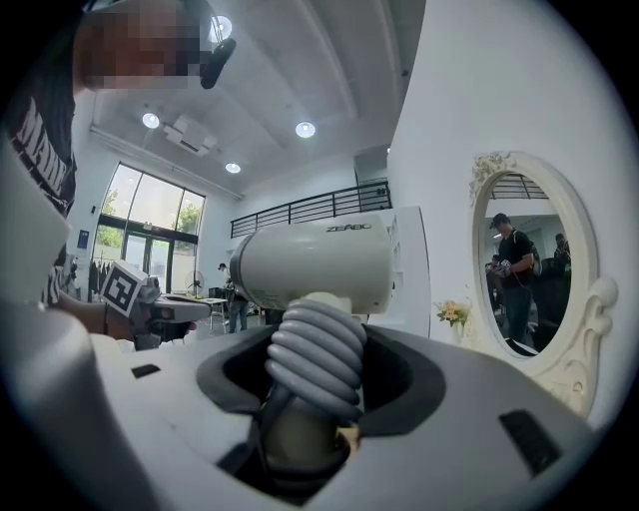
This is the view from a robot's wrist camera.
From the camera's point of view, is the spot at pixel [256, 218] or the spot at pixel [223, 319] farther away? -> spot at pixel [256, 218]
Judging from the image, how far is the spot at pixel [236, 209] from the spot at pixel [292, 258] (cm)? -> 687
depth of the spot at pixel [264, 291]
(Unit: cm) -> 11
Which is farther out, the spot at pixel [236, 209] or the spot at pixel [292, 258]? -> spot at pixel [236, 209]
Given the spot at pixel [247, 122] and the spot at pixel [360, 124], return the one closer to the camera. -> spot at pixel [247, 122]
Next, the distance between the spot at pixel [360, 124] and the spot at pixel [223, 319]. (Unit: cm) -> 659
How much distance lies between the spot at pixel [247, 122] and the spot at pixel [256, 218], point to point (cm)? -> 312
